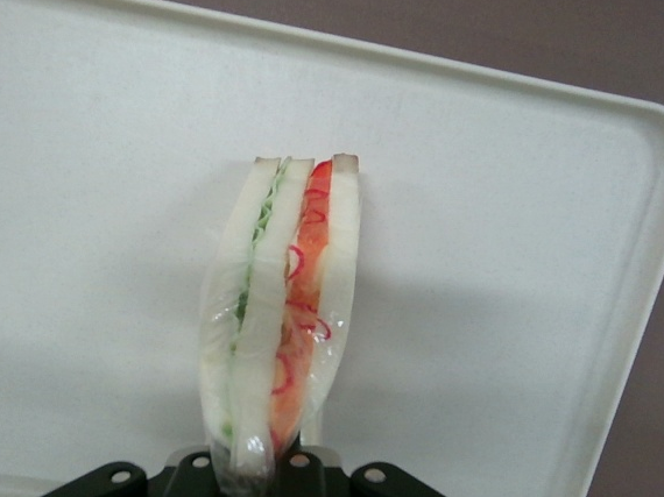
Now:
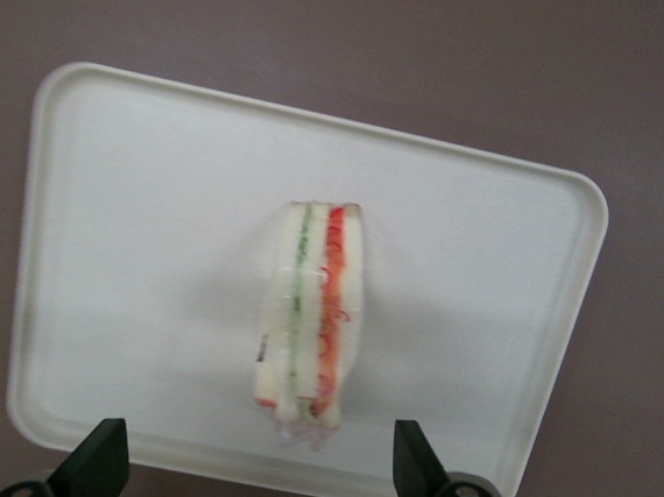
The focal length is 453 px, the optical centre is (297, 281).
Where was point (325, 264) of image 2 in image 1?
[298, 243]
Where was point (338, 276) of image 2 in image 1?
[316, 260]
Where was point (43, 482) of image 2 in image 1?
on the gripper
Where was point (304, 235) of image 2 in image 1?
[269, 204]
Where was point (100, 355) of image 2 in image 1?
[0, 379]
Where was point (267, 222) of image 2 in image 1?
[220, 188]
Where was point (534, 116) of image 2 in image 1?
[592, 24]
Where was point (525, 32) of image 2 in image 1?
out of view
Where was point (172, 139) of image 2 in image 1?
[79, 71]
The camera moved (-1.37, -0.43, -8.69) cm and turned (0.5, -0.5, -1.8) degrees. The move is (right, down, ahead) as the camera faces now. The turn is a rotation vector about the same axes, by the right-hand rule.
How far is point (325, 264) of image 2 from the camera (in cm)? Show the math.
Match in image 1: (298, 243)
Lens distortion: small
With the camera's turn undone = (298, 243) rotated by (-0.5, 0.5, 1.8) degrees = (303, 247)
Parallax in x = 303 - 325 = -22 px
Pixels from centre = 303 - 297 = 6 px
Depth = (focal length * move right - pixels from centre * move ahead) / parallax = (453 * (-1.37) - 6 * (-8.69)) / (-22) = (-620.61 - (-52.14)) / (-22) = -568.47 / (-22) = 25.8 cm
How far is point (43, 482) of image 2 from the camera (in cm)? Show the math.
Match in image 1: it moves with the camera, so can't triangulate
Estimated depth ~ 11.1 cm
